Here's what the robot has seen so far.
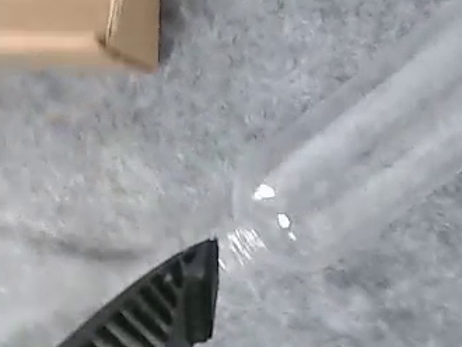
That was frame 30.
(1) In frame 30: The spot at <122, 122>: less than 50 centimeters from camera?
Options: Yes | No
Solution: Yes
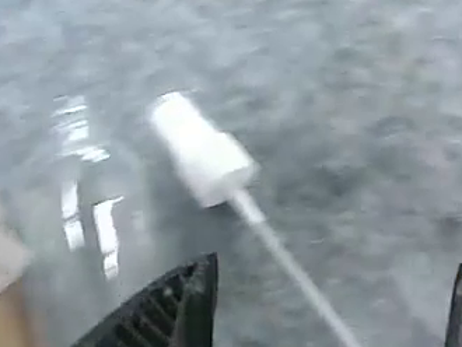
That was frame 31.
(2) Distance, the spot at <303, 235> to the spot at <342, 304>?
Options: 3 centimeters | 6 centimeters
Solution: 3 centimeters
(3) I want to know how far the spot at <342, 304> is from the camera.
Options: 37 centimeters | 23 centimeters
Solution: 23 centimeters
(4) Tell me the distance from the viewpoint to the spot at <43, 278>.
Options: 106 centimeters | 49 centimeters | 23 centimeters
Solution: 23 centimeters
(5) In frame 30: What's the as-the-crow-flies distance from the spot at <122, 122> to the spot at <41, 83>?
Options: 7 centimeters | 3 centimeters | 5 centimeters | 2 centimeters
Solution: 3 centimeters
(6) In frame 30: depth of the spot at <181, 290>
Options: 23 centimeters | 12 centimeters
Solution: 12 centimeters
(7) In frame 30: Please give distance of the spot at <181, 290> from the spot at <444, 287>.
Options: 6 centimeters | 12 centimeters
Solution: 12 centimeters
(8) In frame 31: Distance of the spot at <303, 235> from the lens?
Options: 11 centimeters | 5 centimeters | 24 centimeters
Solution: 24 centimeters
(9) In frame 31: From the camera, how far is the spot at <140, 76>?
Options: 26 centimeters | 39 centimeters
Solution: 26 centimeters
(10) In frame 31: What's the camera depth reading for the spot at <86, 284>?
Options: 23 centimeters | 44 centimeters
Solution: 23 centimeters
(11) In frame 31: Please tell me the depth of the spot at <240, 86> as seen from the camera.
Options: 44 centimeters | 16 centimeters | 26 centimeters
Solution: 26 centimeters
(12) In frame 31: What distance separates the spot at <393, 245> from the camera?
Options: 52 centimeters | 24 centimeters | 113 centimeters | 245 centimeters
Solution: 24 centimeters
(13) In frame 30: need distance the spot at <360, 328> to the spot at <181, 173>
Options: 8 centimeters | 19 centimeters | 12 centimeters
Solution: 8 centimeters
